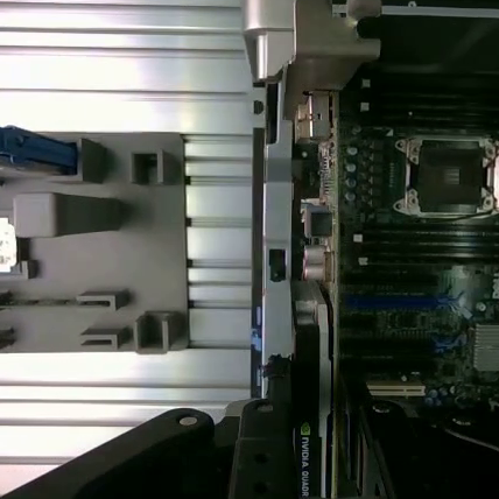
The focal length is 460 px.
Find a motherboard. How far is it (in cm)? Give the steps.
Location: (466, 190)
Edge pixels: (457, 405), (462, 93)
Span in pixels = √((462 − 457)² + (405 − 93)²) = 312 px
Physical span ≈ 29.4 cm
Depth = focal length × physical span ÷ span in pixels = 460 × 29.4 ÷ 312 = 43.3 cm
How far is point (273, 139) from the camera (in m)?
0.286
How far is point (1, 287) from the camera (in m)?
0.438
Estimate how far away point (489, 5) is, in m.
0.268
